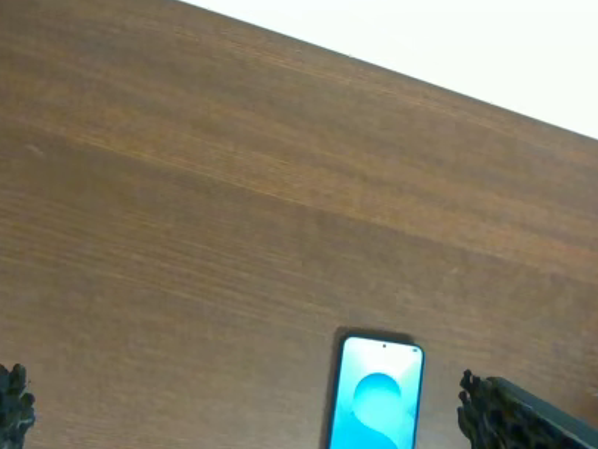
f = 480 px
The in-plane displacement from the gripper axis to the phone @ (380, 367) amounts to 10.7 cm to the right and 21.5 cm down.
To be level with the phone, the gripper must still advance 24.6 cm.
